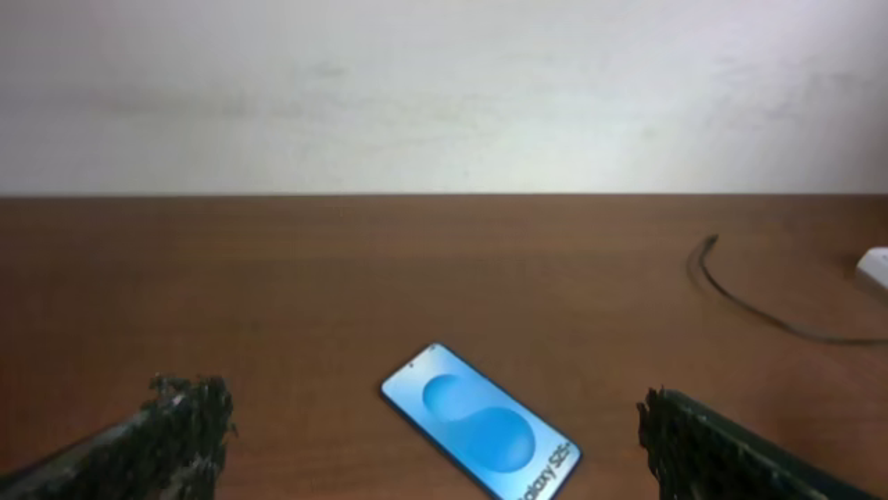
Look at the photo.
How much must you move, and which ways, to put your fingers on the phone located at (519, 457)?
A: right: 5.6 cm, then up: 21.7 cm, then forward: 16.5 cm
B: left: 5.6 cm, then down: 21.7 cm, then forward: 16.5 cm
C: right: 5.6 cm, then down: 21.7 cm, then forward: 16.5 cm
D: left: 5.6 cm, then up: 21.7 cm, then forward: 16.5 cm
C
